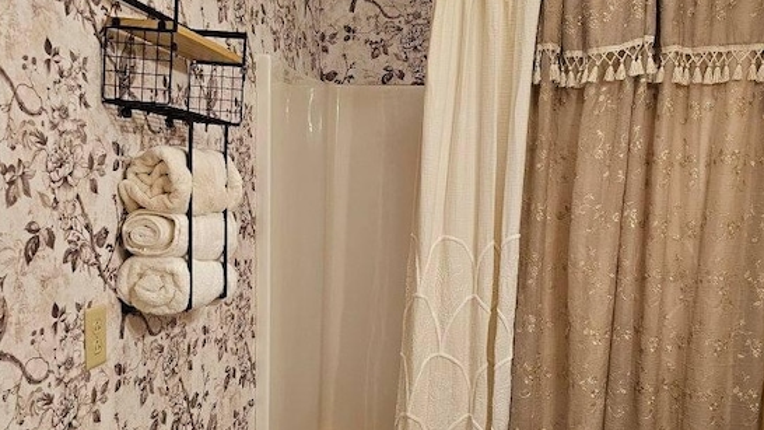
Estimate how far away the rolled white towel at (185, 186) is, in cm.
145.4
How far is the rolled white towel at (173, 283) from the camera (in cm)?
145.6
